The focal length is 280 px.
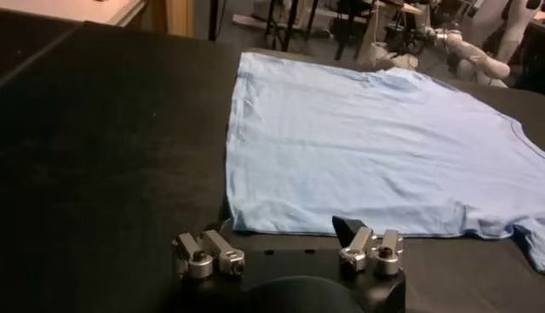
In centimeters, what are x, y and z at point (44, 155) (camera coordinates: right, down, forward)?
(-22.9, -0.3, 27.8)

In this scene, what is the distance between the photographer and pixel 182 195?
275 millimetres

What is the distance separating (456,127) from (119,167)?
0.553 meters

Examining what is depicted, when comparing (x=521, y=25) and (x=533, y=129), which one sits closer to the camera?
(x=533, y=129)

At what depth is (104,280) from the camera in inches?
7.97

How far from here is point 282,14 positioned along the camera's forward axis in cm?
367.0

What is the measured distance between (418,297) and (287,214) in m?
0.133

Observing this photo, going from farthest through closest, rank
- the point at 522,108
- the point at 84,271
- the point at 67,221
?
the point at 522,108
the point at 67,221
the point at 84,271

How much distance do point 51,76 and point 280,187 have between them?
35.5 cm

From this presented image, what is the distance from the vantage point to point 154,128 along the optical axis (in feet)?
1.128

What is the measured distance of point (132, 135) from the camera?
0.325 meters

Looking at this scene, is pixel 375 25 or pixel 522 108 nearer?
pixel 522 108

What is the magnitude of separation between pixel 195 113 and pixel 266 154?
11.9 centimetres

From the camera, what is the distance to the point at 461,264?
0.276 metres

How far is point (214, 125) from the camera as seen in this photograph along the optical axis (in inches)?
14.64

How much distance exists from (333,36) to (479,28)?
2.346 meters

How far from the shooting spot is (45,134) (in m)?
0.299

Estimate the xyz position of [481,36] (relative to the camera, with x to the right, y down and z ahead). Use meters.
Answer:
(1.283, -0.750, 1.707)

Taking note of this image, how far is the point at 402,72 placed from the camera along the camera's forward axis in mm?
668

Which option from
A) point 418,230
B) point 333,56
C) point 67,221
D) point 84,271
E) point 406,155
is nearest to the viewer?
point 84,271

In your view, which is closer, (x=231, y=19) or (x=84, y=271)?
(x=84, y=271)

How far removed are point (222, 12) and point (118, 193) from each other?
3945 millimetres

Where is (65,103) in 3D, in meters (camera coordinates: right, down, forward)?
(-0.259, -0.068, 0.344)
